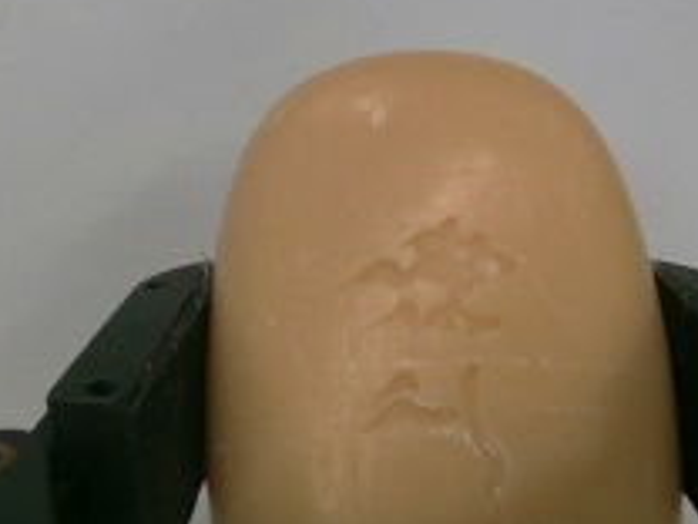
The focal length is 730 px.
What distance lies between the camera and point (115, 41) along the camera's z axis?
19.3cm

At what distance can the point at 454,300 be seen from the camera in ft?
0.256

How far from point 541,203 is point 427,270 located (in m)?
0.016

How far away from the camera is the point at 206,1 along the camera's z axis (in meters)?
0.198

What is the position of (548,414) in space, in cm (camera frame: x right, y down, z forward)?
(2.1, 1.6, 7.5)

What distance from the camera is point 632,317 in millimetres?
82

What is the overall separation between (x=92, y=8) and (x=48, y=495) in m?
0.168

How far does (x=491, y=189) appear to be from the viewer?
0.082 metres

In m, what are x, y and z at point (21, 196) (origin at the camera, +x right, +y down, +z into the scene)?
(-0.079, -0.016, 0.175)

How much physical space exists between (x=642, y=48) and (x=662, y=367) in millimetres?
131

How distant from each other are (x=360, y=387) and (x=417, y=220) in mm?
20

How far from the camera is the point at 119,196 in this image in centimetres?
17.5

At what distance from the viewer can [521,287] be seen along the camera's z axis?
7.9 centimetres

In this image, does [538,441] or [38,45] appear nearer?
[538,441]

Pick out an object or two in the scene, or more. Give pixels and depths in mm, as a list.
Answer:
- soap bar (447, 374): 75 mm

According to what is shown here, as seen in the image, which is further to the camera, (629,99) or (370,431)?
(629,99)

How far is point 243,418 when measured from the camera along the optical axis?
0.079m

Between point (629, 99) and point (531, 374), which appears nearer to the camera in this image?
point (531, 374)
